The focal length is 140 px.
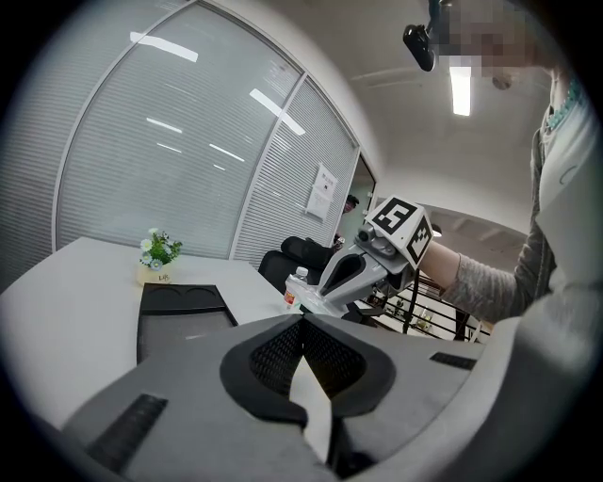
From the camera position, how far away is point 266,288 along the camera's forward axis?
65.6 cm

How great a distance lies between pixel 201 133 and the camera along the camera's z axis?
55.2cm

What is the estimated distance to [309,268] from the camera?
842 millimetres

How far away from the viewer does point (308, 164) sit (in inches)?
43.89

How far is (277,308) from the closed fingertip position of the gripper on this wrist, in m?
0.475

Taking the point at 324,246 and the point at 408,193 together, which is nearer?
the point at 324,246

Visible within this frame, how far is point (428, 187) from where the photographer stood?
1838 mm

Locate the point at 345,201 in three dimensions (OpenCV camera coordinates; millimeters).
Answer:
(511, -485, 1632)

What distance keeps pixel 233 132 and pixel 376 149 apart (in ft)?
6.897

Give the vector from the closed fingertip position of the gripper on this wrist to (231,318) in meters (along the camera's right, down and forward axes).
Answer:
(-0.176, 0.127, 0.180)

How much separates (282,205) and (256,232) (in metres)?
0.281

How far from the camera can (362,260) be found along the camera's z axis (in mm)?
206

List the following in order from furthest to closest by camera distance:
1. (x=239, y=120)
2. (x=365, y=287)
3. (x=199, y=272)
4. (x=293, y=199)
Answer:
(x=293, y=199)
(x=239, y=120)
(x=199, y=272)
(x=365, y=287)

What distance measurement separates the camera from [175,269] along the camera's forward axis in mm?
485

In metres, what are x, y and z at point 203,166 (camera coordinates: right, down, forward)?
(-0.541, -0.414, 0.624)

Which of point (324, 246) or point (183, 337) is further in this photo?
point (324, 246)

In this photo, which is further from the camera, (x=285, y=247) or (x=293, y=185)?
(x=293, y=185)

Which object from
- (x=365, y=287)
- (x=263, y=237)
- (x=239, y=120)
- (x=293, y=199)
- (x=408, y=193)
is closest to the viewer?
(x=365, y=287)

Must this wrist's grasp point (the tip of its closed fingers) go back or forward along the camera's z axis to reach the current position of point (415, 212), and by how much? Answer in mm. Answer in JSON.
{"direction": "forward", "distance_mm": 42}

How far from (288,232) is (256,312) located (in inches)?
31.03

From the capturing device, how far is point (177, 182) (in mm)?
560

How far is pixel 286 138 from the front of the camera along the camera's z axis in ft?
2.983

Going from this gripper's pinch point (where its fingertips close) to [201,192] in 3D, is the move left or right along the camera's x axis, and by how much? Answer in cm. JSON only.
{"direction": "left", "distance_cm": 56.6}

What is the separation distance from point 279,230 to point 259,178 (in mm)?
412

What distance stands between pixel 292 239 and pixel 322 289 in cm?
72.7

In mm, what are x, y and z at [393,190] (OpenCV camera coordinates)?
(1571, -897, 2142)

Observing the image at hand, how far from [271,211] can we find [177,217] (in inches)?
23.78
